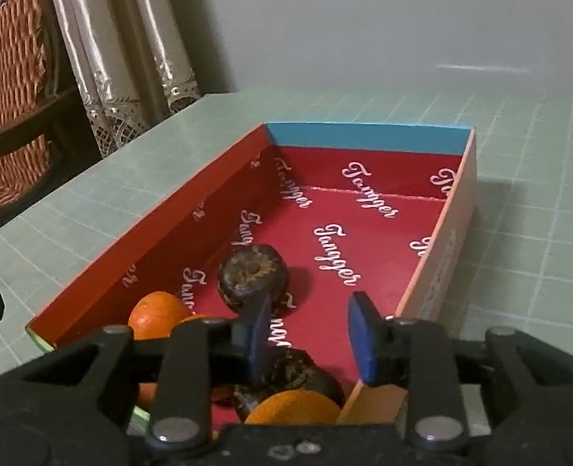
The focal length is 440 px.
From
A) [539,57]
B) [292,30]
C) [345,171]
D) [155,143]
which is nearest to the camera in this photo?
[345,171]

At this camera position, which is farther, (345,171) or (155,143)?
(155,143)

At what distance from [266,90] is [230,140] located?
0.18m

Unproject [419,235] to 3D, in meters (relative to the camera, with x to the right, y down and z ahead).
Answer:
(0.085, 0.003, 0.278)

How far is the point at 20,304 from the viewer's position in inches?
12.58

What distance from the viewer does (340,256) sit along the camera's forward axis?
280mm

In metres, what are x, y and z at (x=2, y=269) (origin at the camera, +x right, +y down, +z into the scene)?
(-0.281, 0.042, 0.376)

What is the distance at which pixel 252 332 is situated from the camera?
0.329ft

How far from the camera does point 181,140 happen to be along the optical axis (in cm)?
53.6

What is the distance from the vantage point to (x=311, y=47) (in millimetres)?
594

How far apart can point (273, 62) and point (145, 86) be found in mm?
234

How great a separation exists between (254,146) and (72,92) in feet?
1.94

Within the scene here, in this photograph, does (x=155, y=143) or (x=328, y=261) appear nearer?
(x=328, y=261)

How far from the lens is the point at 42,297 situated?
31.9 cm

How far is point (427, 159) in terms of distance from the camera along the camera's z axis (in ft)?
0.95

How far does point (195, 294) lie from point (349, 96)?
36.2 centimetres

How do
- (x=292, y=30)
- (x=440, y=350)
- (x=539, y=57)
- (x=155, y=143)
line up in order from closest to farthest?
(x=440, y=350) → (x=539, y=57) → (x=155, y=143) → (x=292, y=30)

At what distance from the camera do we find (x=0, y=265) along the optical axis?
15.16 inches

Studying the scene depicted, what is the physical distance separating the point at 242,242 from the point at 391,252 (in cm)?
10.7

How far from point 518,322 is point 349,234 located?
0.424ft

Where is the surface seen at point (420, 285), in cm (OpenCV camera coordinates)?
(5.3, 2.1, 17.2)

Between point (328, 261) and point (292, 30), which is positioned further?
point (292, 30)

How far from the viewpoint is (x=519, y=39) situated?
41.1 centimetres
